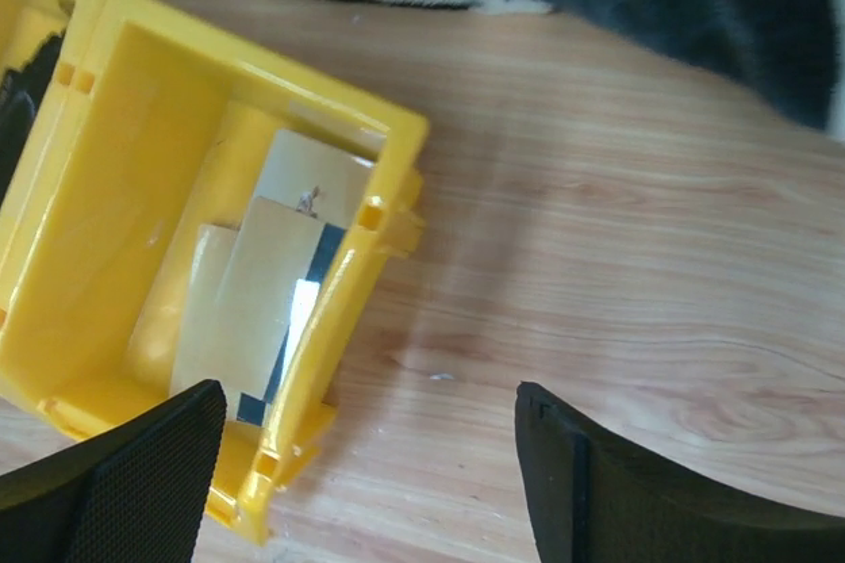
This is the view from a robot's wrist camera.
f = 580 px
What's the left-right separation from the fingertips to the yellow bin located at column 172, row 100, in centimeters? For the yellow bin: 8.2 cm left.
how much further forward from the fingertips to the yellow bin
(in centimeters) The yellow bin is 13.4 cm ahead.
